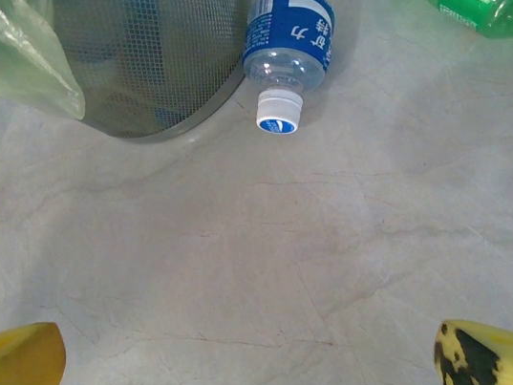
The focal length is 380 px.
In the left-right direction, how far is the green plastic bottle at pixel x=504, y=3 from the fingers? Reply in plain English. Measured left/right from the fingertips, the green plastic bottle at pixel x=504, y=3 sits 14.6 centimeters to the right.
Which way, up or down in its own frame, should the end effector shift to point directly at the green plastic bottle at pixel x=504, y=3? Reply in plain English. In the end effector's frame, pointing straight at the green plastic bottle at pixel x=504, y=3 requires the gripper to move up.
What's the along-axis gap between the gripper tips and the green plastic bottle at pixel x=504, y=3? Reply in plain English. The forward offset of the green plastic bottle at pixel x=504, y=3 from the gripper's fingertips along the tool axis is 17.1 centimeters.
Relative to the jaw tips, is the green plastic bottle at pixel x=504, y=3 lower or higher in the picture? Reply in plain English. In the picture, the green plastic bottle at pixel x=504, y=3 appears higher than the jaw tips.
